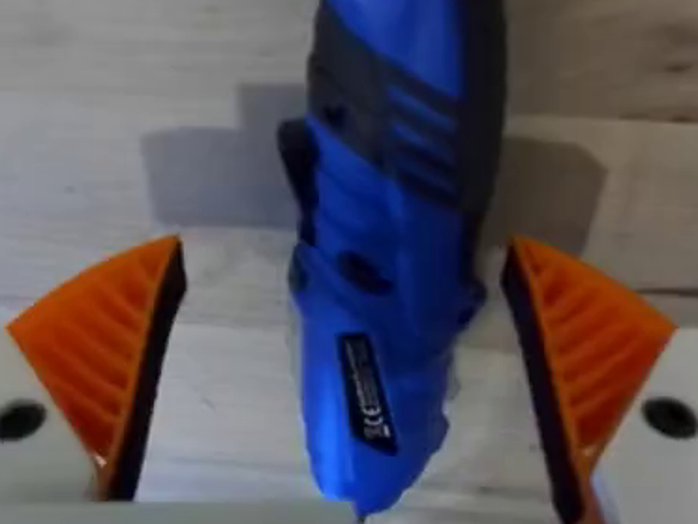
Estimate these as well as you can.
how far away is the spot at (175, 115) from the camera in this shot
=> 21.2 centimetres
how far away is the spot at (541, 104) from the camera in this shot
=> 19.6 centimetres
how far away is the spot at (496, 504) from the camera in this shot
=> 30.2 centimetres
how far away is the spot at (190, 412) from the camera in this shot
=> 29.2 centimetres
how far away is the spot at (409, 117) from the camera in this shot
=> 16.3 centimetres
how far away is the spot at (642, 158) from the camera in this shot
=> 20.2 centimetres
